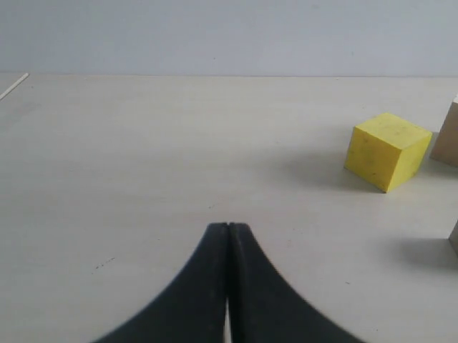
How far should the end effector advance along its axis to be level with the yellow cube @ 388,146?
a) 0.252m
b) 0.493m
a
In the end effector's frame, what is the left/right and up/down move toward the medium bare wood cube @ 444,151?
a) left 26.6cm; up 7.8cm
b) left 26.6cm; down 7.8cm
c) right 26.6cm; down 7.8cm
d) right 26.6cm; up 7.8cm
c
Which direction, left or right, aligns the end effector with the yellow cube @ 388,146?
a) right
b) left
a
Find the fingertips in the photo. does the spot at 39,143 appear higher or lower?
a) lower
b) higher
b
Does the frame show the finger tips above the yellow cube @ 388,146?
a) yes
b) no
b
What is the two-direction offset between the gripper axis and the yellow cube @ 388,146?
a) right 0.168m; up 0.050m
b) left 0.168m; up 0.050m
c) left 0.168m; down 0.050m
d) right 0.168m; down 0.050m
d
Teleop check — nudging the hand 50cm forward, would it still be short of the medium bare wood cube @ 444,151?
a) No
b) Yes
a
